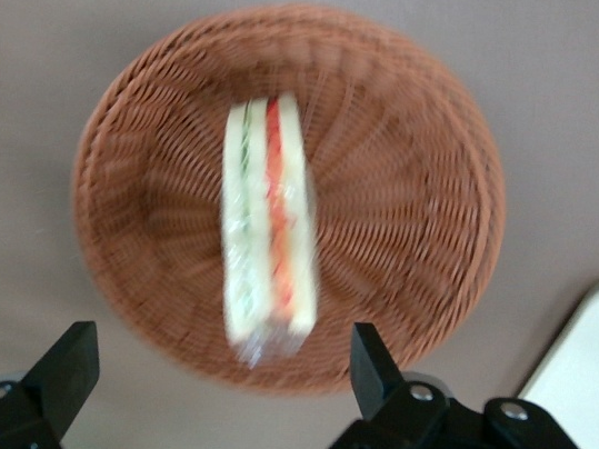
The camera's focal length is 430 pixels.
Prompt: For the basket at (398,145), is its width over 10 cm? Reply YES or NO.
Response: YES

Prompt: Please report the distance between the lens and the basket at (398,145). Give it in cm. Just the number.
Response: 30.7

